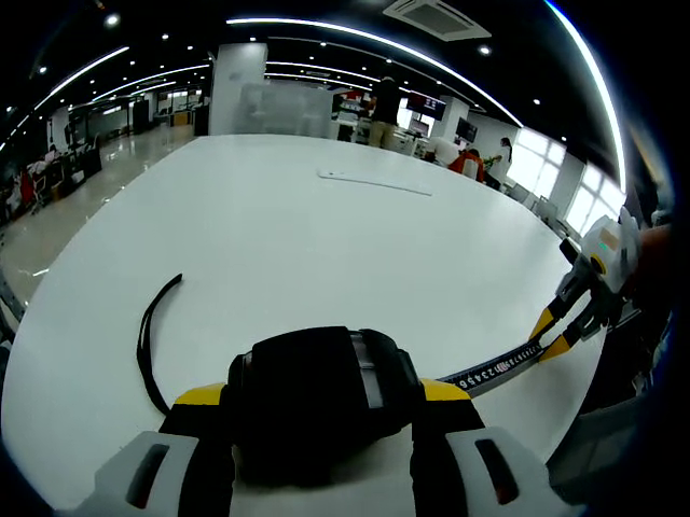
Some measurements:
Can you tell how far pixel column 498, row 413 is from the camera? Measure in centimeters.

12.7

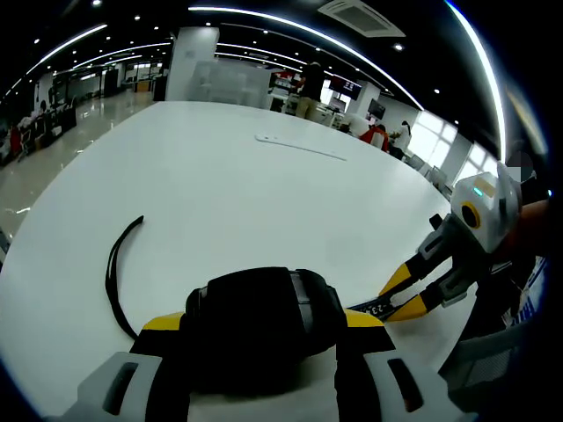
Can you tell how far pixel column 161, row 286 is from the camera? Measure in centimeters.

13.3

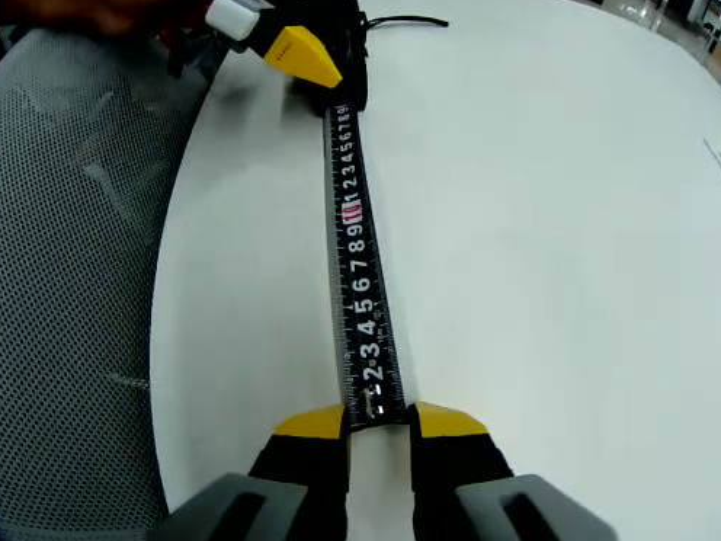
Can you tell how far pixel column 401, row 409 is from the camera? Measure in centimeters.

11.1

